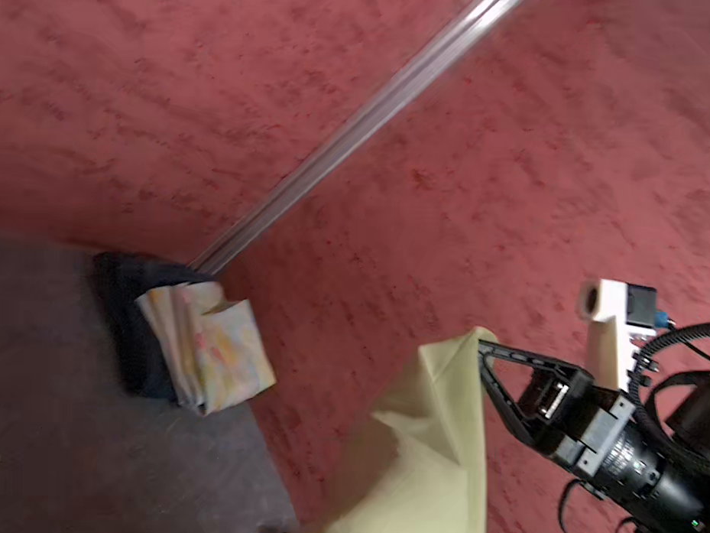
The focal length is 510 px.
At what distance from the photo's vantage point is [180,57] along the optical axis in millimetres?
615

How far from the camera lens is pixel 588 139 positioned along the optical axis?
2.619 feet

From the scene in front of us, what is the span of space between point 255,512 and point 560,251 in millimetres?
580

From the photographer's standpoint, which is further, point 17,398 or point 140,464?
point 140,464

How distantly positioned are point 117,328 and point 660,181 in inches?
31.00

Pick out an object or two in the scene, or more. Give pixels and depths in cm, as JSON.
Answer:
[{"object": "dark blue denim skirt", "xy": [131, 326], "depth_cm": 69.1}, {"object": "folded floral skirt", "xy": [218, 352], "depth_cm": 78.2}]

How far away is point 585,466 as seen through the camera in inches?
14.58

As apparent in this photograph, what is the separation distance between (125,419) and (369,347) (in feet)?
1.334

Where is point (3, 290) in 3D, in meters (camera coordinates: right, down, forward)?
(-0.431, 0.027, 0.595)

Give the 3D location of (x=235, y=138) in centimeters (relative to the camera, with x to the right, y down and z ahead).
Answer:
(-18.8, -18.2, 79.0)

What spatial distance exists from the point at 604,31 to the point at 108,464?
0.882 meters

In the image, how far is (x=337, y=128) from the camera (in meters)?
0.923

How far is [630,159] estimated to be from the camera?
77.4 cm

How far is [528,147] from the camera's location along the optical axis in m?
0.830

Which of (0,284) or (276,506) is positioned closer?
(0,284)

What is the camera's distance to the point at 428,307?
0.856 metres

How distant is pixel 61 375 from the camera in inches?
23.47

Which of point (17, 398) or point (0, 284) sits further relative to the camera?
point (0, 284)
